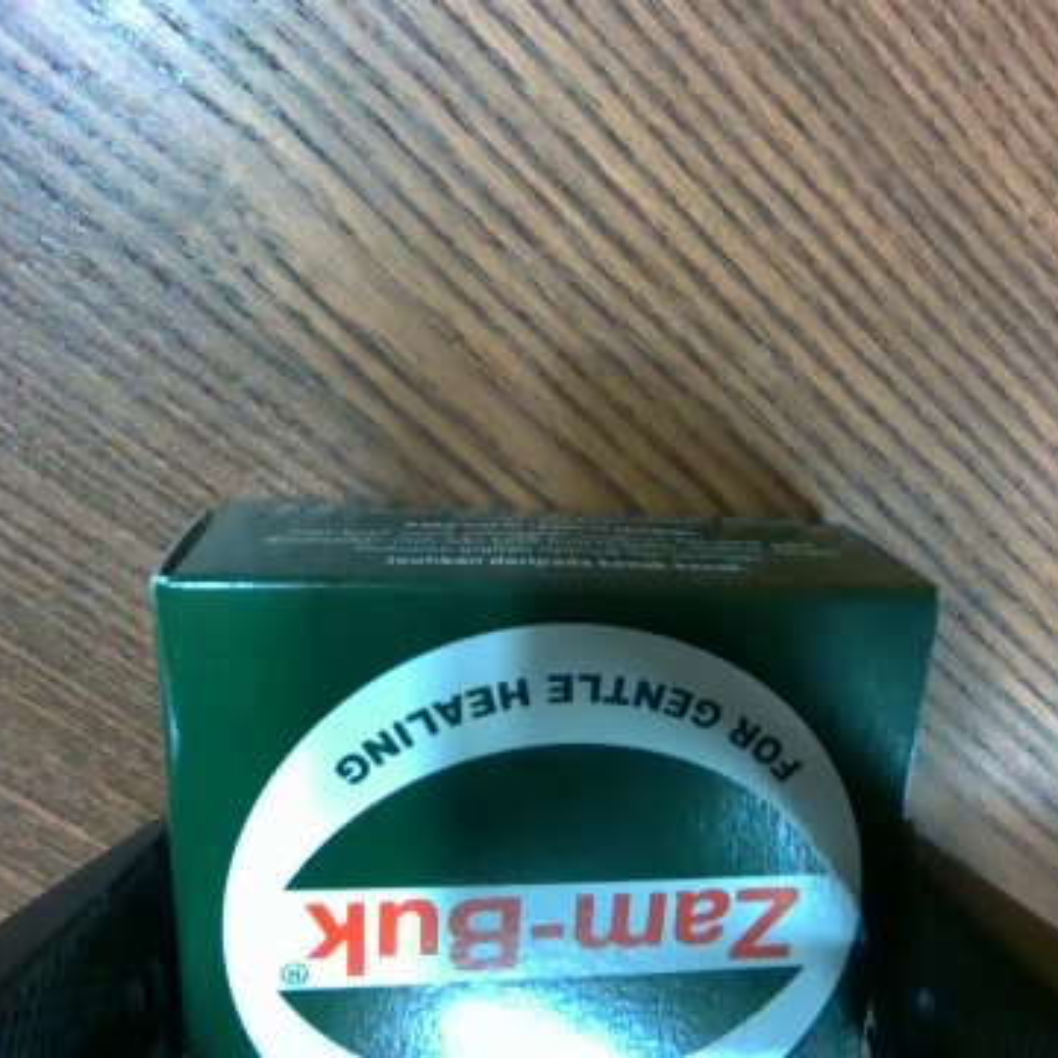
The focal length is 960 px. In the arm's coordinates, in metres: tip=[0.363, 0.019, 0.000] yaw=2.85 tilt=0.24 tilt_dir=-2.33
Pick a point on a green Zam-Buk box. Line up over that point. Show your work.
Green Zam-Buk box: at (539, 721)
Going straight down, the gripper lands at: (530, 868)
Error right in the image ≈ -0.001 m
Error up in the image ≈ 0.022 m
Image right, in the arm's axes = (cos(yaw), sin(yaw)) = (cos(2.85), sin(2.85)) = (-0.958, 0.287)
Image up, in the arm's axes = (-sin(yaw), cos(yaw)) = (-0.287, -0.958)
Move = error right × image right + error up × image up = -0.001 × (-0.958, 0.287) + 0.022 × (-0.287, -0.958) = (-0.005, -0.021) m
New position = tip + move = (0.363, 0.019) + (-0.005, -0.021) = (0.358, -0.002) m
Distance to move = √((-0.005)² + (-0.021)²) = 0.022 m
Lined up to begin with (within 0.02 m)? 0.022 ≥ 0.02, so no
